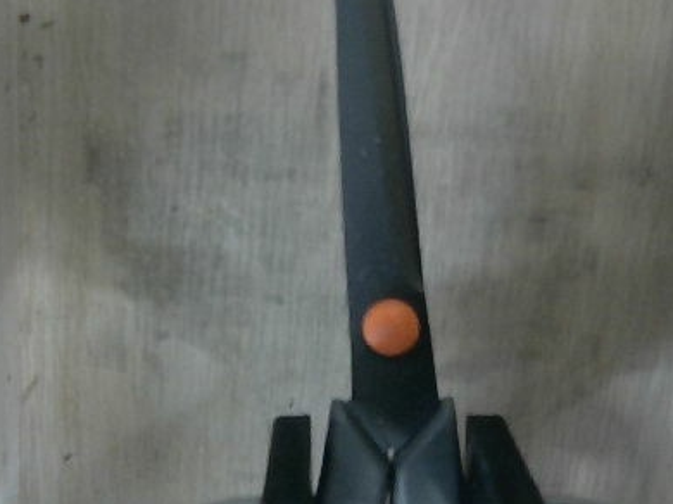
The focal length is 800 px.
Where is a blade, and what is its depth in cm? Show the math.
Pixel: (396, 389)
Endpoints: (340, 145), (407, 137)
Size in the image = √((407 - 340)² + (145 - 137)²) = 67 px
Actual size ≈ 1.3 cm
Depth = focal length · actual size / size in the image = 800 · 1.3 / 67 = 15.5 cm
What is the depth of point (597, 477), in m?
0.180
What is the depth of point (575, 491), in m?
0.181
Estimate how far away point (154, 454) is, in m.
0.180
